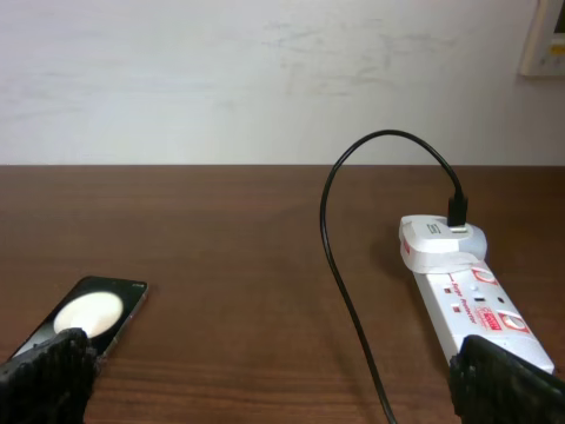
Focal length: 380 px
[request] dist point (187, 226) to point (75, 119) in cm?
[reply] 29.8
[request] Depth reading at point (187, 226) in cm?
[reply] 46.9
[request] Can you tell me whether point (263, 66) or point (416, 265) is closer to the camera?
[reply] point (416, 265)
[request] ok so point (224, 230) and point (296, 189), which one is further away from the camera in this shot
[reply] point (296, 189)
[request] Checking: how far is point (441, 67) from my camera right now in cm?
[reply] 55.3
